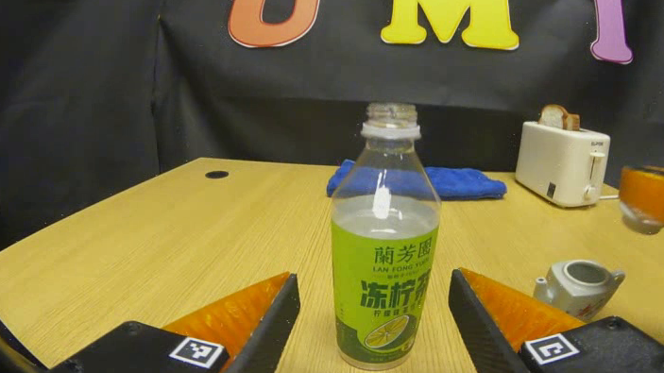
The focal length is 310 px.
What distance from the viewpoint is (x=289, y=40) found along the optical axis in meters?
0.656

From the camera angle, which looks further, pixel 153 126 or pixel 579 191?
pixel 153 126

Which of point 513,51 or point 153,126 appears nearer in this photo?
point 513,51

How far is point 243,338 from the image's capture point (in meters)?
0.098

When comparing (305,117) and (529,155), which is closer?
(529,155)

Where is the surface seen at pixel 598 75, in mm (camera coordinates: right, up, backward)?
(716, 327, -524)

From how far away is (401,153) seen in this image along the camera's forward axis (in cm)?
14.3

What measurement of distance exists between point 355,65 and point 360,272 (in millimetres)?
619

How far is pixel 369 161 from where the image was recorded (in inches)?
5.79

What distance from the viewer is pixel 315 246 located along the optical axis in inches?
13.92

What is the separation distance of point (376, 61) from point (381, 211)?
604 mm

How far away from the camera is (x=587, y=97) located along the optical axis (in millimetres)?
560

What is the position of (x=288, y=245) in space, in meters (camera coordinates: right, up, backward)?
(-0.053, -0.082, -0.356)

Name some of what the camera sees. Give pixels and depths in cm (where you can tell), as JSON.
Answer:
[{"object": "teapot", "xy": [577, 286], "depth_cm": 16.1}, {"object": "table", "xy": [182, 234], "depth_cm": 36.7}, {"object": "water bottle", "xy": [384, 253]}]

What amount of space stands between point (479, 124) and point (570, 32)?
40.4 centimetres

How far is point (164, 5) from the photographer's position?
66.6 cm

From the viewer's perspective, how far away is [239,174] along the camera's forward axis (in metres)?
0.650

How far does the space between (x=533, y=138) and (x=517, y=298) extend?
0.551m
